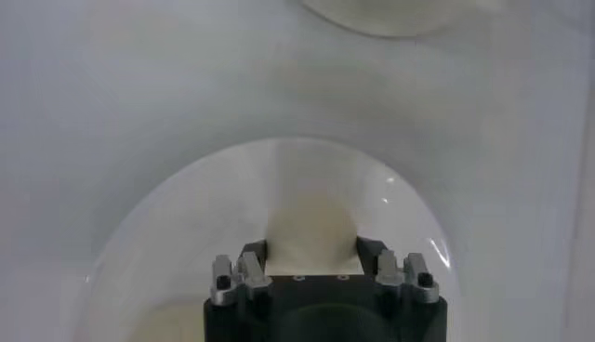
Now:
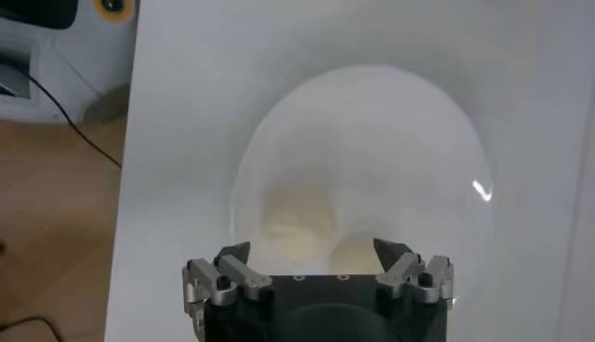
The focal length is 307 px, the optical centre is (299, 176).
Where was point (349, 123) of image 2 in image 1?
[262, 208]
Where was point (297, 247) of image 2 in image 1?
out of view
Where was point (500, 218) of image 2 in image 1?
[471, 320]
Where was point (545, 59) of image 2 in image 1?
[520, 119]
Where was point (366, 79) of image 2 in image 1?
[283, 153]
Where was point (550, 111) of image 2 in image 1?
[529, 181]
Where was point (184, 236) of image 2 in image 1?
out of view
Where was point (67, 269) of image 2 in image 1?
out of view
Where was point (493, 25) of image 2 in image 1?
[456, 79]
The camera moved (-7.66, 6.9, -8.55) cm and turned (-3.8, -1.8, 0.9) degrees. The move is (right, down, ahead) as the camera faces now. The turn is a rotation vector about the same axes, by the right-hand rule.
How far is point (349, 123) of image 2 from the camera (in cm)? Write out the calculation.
Match in image 1: (262, 208)
Lens distortion: small
Without the rotation = (262, 208) rotated by (3.8, 1.8, -0.9) degrees = (272, 188)
Shift in x = 272 - 349 = -77 px
Pixels from centre = 272 - 299 = -27 px
Depth = (focal length * move right - pixels from centre * move ahead) / shift = (307 * (-7.66) - (-27) * (-8.55)) / (-77) = (-2351.62 - 230.85) / (-77) = -2582.47 / (-77) = 33.5 cm
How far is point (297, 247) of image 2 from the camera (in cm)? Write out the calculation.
Match in image 1: out of view, so can't triangulate
Depth ≈ 33.7 cm
